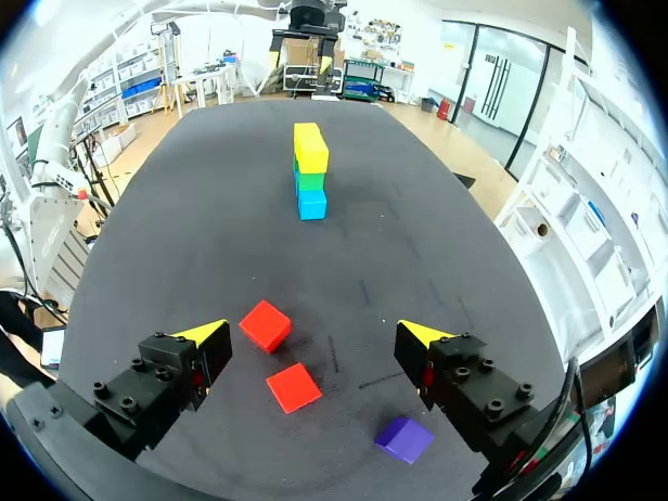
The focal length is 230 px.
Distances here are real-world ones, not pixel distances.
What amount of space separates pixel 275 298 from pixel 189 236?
0.141 metres

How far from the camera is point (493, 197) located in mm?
2016

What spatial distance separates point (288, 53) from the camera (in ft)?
8.833

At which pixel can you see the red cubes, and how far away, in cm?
[266,324], 16.6 cm

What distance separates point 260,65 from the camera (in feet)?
9.374

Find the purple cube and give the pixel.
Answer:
(403,438)

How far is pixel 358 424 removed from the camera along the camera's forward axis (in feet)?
0.487

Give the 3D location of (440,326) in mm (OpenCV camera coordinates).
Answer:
(114, 81, 216)

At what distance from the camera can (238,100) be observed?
9.664ft

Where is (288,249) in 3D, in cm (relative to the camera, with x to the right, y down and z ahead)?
(-5.0, -0.1, 25.2)

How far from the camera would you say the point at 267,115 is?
51.9cm

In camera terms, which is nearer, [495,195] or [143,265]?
[143,265]

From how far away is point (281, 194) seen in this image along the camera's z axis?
1.022ft

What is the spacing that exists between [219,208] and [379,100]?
460.1cm

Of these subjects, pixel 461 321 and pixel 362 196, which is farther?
pixel 362 196

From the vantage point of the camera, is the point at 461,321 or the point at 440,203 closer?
the point at 461,321

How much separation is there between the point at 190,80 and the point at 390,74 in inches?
152.34

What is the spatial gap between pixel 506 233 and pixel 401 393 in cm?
160.2

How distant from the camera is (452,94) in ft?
11.346
